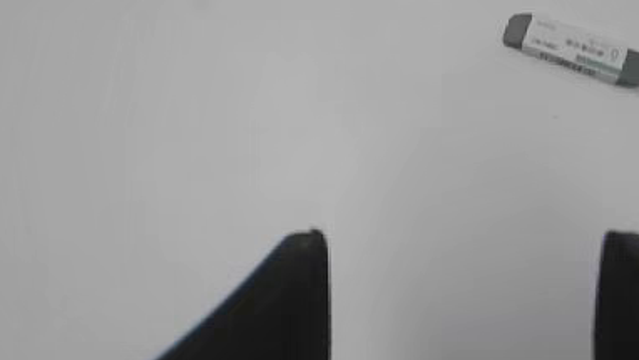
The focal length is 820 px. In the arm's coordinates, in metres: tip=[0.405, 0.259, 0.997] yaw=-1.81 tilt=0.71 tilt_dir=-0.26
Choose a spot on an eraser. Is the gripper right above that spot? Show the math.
Eraser: pixel (576, 51)
Going straight down, the gripper lands at: (441, 349)
Gap right in the image ≈ 0.058 m
Gap up in the image ≈ 0.124 m
Image right, in the arm's axes = (cos(yaw), sin(yaw)) = (cos(-1.81), sin(-1.81)) = (-0.237, -0.972)
Image up, in the arm's axes = (-sin(yaw), cos(yaw)) = (0.972, -0.237)
Move = gap right × image right + gap up × image up = 0.058 × (-0.237, -0.972) + 0.124 × (0.972, -0.237) = (0.107, -0.086) m
Goal = tip + move = (0.405, 0.259) + (0.107, -0.086) = (0.512, 0.173) m
Distance to move = √(0.107² + (-0.086)²) = 0.137 m
Lined up (within 0.02 m)? 0.137 ≥ 0.02, so no
